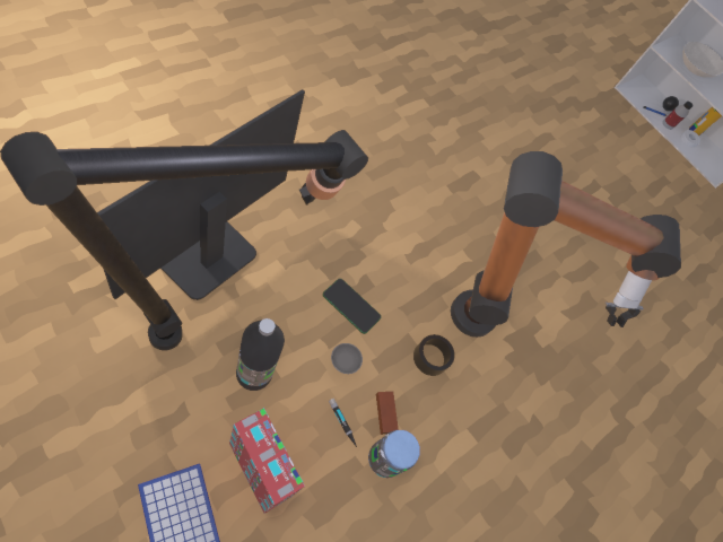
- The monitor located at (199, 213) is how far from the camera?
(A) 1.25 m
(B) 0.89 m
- (A)
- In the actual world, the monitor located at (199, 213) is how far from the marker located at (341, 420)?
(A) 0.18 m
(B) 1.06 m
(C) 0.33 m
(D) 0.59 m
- (D)
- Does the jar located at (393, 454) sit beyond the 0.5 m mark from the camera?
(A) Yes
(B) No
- (A)
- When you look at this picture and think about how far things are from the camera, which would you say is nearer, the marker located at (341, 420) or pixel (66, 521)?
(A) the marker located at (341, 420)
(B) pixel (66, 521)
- (B)
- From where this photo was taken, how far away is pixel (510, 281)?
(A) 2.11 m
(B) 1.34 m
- (B)
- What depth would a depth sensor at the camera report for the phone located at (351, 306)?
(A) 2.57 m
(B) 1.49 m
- (B)
